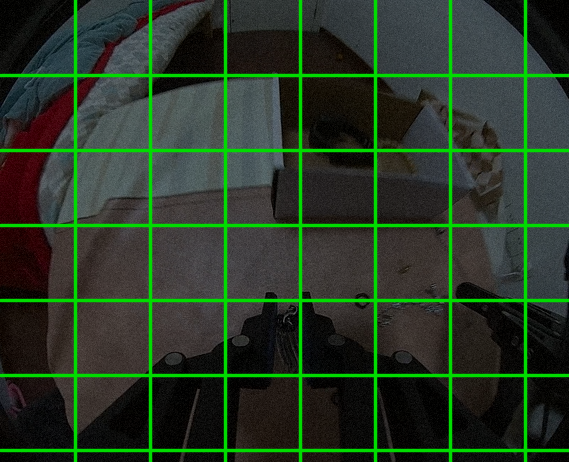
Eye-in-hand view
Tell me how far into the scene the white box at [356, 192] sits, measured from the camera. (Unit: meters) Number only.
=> 0.151
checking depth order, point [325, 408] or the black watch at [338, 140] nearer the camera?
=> point [325, 408]
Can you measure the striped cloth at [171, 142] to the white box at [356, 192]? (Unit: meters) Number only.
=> 0.201
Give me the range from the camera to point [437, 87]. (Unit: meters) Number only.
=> 0.622
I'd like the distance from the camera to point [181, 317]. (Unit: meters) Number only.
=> 0.154
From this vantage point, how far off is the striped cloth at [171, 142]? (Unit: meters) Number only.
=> 0.202
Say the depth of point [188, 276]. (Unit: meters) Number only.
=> 0.166
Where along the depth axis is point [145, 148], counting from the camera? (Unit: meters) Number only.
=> 0.207
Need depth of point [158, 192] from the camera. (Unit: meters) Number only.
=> 0.186
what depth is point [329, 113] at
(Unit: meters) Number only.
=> 0.206
